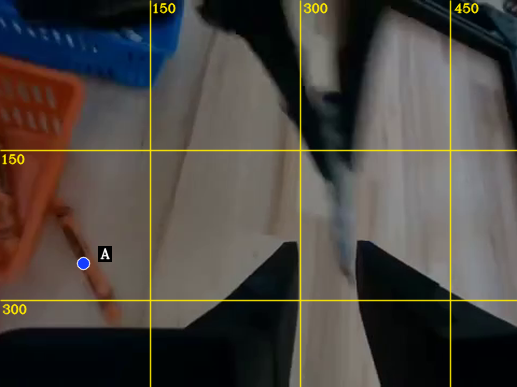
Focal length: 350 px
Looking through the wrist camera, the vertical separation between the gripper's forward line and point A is 5.5 cm down.
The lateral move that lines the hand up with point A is 13.4 cm left.
